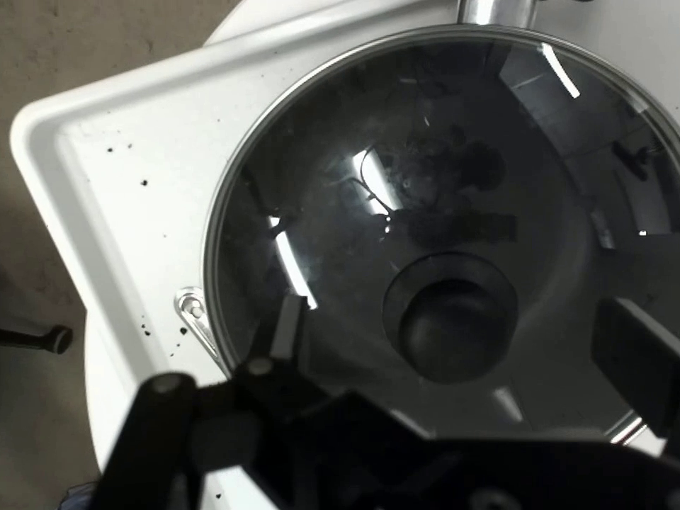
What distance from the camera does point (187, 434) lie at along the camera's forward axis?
9.6 centimetres

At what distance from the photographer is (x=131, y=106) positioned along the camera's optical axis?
1.140 ft

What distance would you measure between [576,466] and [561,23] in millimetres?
286

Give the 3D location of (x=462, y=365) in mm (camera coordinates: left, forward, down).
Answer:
(-50, 209, 45)

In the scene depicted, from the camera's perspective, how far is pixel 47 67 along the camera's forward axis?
1085 millimetres

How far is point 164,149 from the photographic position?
1.170ft

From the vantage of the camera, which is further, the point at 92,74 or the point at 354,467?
the point at 92,74

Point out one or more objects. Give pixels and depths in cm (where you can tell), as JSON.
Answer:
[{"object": "lid", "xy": [421, 176]}, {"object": "dark knob", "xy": [457, 333], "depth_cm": 20.7}]

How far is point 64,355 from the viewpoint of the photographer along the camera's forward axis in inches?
52.20

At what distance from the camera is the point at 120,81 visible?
0.323 meters

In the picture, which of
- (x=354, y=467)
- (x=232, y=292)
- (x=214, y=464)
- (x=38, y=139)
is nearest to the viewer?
(x=354, y=467)

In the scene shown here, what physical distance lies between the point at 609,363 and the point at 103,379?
0.392m

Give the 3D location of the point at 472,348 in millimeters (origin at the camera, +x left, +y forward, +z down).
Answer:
(-53, 207, 38)

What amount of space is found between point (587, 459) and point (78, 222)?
0.367 meters

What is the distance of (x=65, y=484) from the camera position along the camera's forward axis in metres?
1.478

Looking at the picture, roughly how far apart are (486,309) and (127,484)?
157 mm

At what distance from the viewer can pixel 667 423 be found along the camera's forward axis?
0.412 feet

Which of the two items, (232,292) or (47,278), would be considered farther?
(47,278)
